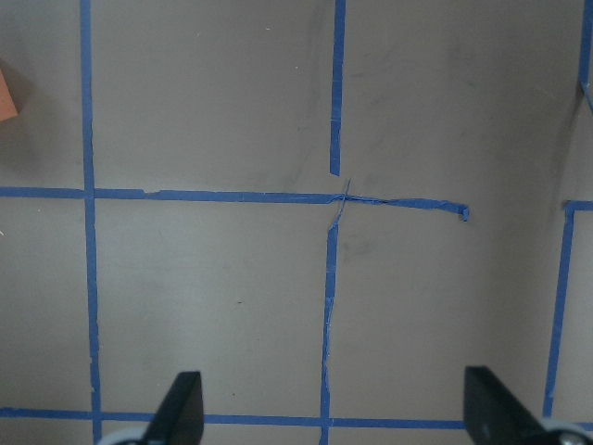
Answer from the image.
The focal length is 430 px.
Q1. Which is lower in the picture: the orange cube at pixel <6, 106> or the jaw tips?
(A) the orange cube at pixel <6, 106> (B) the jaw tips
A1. (B)

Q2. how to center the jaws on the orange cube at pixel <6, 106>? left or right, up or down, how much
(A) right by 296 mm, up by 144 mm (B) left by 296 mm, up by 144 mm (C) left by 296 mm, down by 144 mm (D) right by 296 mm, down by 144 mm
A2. (B)

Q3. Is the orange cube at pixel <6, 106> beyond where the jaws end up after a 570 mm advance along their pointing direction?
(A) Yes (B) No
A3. (B)

